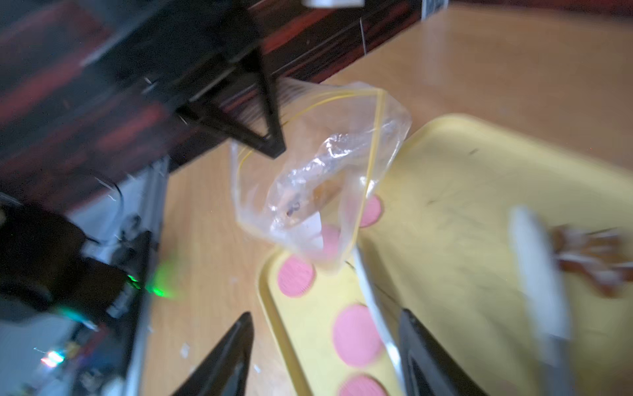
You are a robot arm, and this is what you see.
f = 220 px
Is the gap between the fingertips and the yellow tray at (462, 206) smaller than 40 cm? Yes.
